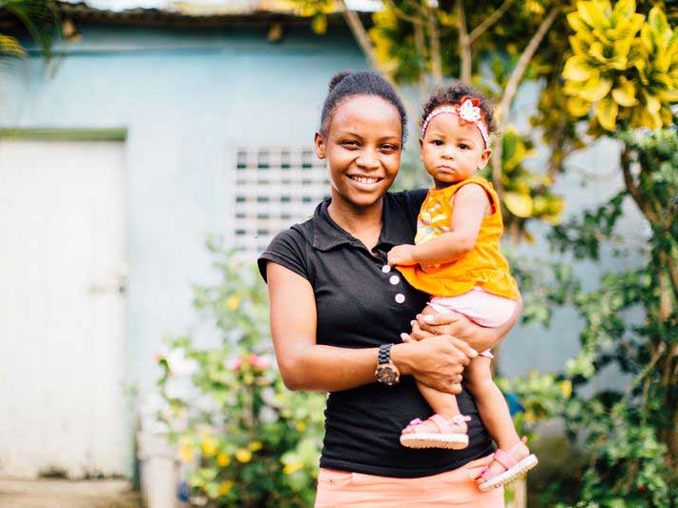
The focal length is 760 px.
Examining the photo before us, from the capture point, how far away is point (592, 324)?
12.2ft

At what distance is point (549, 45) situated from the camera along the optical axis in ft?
14.2

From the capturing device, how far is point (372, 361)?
183 cm

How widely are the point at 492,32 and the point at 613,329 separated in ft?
5.96

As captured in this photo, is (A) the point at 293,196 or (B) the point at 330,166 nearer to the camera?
(B) the point at 330,166

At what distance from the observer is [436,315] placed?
1.92 m

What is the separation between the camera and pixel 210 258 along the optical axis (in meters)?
5.37

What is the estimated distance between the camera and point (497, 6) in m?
4.25

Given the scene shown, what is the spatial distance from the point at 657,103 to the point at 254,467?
2.88 meters

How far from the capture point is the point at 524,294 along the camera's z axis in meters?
4.15

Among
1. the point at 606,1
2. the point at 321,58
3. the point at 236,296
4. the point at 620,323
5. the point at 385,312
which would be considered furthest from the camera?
the point at 321,58

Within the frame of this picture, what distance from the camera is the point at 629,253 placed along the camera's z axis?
5007 millimetres

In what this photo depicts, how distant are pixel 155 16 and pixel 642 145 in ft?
11.2

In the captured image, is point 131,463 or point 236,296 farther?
point 131,463

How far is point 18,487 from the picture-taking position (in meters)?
5.46

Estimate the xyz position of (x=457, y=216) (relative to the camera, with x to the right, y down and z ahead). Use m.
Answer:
(0.32, -0.10, 2.03)

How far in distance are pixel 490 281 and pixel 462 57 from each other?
8.15 feet

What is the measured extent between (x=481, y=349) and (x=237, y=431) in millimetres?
2749

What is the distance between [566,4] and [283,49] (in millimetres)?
2191

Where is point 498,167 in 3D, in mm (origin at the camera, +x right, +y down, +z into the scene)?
(794, -433, 3792)

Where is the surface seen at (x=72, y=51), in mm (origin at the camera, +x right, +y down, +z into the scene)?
(-1908, -1449, 5435)

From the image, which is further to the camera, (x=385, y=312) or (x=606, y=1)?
(x=606, y=1)

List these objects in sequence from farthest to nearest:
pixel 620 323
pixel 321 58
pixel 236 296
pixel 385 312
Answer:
pixel 321 58 → pixel 236 296 → pixel 620 323 → pixel 385 312
